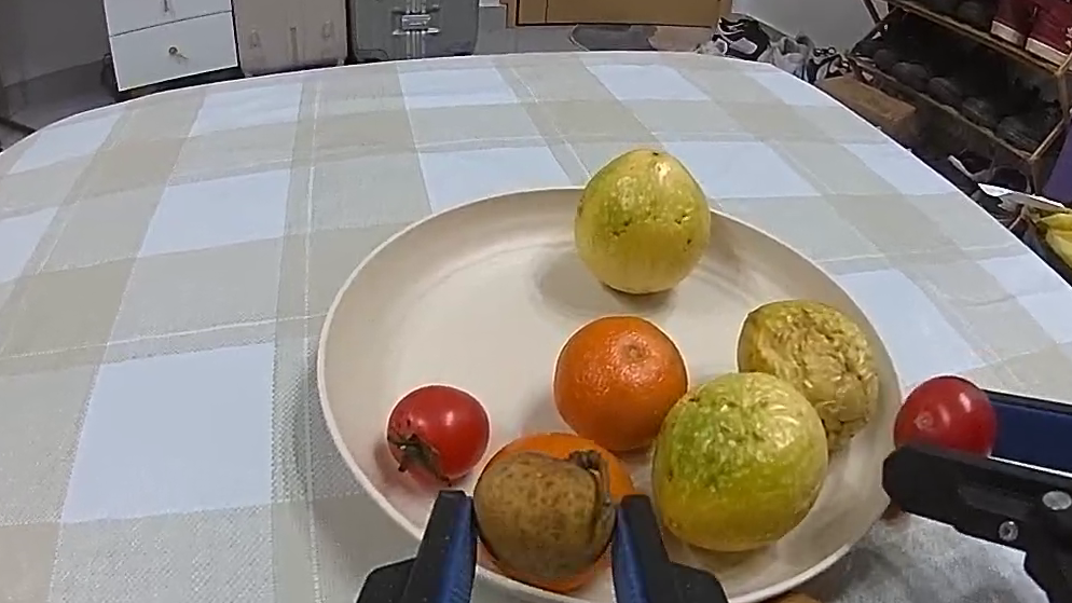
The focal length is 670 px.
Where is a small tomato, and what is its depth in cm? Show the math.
Pixel: (439, 430)
Edges: (386, 435), (489, 435)
Apparent span = 489 - 386 = 103 px
Actual span: about 3.7 cm
Distance = focal length * actual span / apparent span = 670 * 3.7 / 103 = 24.1 cm
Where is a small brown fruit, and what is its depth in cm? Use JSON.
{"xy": [545, 522], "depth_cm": 11.8}
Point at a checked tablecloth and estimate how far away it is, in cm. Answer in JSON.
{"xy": [129, 355], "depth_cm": 28.3}
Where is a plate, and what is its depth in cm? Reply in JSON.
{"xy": [453, 301], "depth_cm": 31.7}
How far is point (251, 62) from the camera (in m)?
1.959
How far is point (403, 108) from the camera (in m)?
0.498
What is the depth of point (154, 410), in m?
0.262
